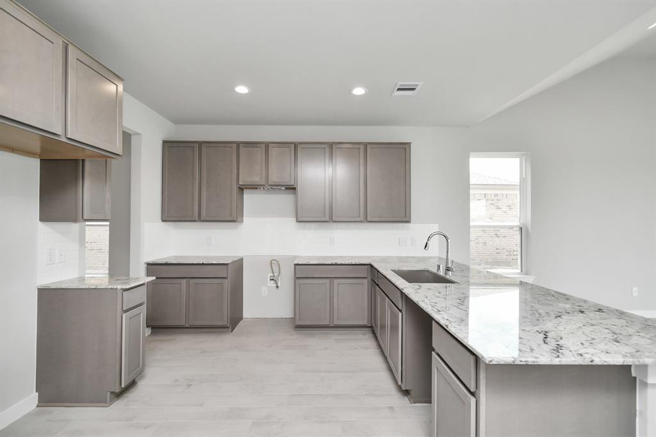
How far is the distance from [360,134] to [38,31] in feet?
11.2

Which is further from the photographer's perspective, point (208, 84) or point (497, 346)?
point (208, 84)

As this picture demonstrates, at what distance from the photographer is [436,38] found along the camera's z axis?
225cm

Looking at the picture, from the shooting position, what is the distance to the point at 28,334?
2.23m

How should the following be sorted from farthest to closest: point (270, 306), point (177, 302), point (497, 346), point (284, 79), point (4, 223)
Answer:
point (270, 306)
point (177, 302)
point (284, 79)
point (4, 223)
point (497, 346)

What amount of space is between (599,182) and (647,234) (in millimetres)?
961

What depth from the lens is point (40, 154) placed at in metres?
2.21

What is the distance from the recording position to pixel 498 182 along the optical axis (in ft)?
14.9

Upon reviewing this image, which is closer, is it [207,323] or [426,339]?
[426,339]

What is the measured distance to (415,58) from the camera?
2545mm

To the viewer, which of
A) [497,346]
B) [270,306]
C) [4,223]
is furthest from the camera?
[270,306]

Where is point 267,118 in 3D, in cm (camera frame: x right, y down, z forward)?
(-80, -131, 408)

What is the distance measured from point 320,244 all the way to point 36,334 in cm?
300

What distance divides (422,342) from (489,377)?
3.90 ft

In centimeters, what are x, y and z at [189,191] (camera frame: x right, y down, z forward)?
(-180, -34, 403)

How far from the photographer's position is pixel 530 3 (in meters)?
1.87

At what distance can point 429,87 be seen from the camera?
312 centimetres

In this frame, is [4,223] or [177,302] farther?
[177,302]

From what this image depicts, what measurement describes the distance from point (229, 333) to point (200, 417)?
1660 mm

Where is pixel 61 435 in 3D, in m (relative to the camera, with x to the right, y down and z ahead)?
(-1.70, 1.38, 1.97)

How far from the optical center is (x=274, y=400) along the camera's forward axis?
7.77 feet

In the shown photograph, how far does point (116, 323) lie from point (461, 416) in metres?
2.36

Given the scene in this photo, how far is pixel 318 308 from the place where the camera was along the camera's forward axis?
3.84m
